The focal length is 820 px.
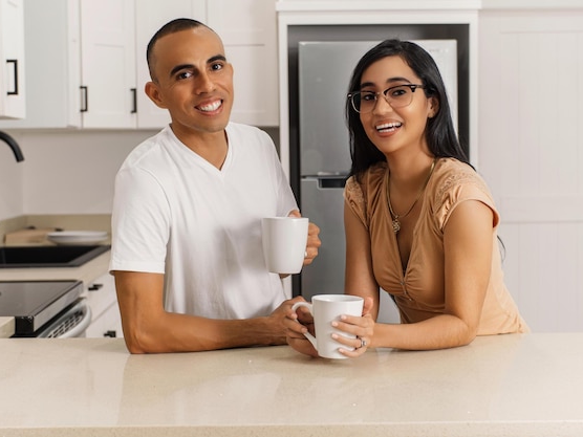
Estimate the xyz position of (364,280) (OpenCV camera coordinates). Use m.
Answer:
(0.17, 0.14, 1.89)

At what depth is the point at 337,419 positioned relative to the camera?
116cm

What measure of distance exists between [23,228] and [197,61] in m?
2.78

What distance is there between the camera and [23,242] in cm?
391

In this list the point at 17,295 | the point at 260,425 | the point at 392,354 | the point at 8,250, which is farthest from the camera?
the point at 8,250

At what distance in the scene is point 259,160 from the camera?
1.93m

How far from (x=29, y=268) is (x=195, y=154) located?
144 centimetres

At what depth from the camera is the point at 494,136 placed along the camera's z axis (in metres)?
3.90

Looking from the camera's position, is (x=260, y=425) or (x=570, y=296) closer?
(x=260, y=425)

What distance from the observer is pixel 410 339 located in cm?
154

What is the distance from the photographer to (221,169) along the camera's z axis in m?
1.84

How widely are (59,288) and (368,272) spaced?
109 centimetres

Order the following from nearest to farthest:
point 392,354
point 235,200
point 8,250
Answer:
1. point 392,354
2. point 235,200
3. point 8,250

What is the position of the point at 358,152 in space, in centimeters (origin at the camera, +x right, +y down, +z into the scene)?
(16, -16, 199)

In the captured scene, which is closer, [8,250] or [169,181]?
[169,181]

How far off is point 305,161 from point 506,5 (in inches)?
48.5

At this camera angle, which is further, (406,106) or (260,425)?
(406,106)

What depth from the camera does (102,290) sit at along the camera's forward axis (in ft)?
10.3

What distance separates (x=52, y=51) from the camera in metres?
3.64

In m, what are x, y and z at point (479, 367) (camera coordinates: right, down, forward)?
(0.33, 0.26, 1.43)

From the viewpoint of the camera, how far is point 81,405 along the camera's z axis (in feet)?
4.08

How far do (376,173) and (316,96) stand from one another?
1.72m

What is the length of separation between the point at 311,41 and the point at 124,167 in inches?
86.9
